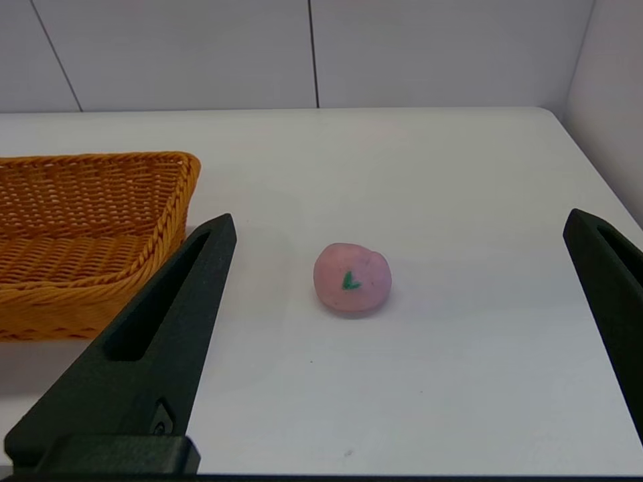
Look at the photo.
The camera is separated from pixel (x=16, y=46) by 650 millimeters.
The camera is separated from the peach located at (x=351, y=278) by 310 millimeters.
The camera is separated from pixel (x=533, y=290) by 342 millimeters.
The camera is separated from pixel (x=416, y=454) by 256 millimeters.
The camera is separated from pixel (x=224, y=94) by 659 millimeters.
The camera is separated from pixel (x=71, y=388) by 73 millimeters.
